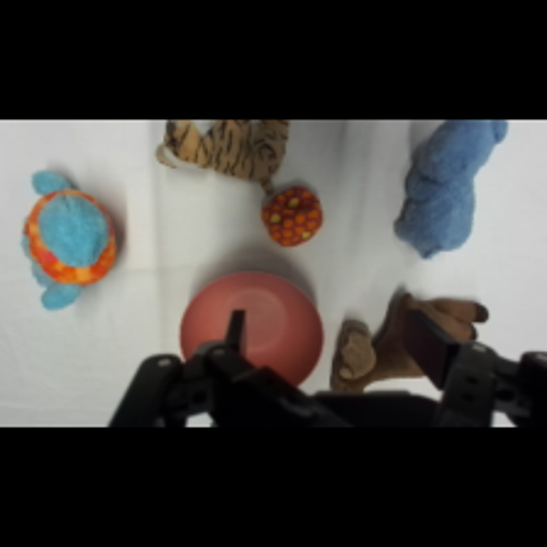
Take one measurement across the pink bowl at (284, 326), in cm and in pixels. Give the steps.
True size ≈ 17.4 cm
Edges: (189, 306), (321, 339)
Size in the image = sqrt((321 - 189)^2 + (339 - 306)^2) = 136 px
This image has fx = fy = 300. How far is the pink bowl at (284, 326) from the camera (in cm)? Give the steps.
Distance from the camera = focal length * true size / size in the image = 300 * 17.4 / 136 = 38.4 cm
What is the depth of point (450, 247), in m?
0.343
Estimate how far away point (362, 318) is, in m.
0.423
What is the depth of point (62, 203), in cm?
28.3
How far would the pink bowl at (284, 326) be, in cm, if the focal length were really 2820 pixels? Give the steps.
Distance from the camera = focal length * true size / size in the image = 2820 * 17.4 / 136 = 360.8 cm
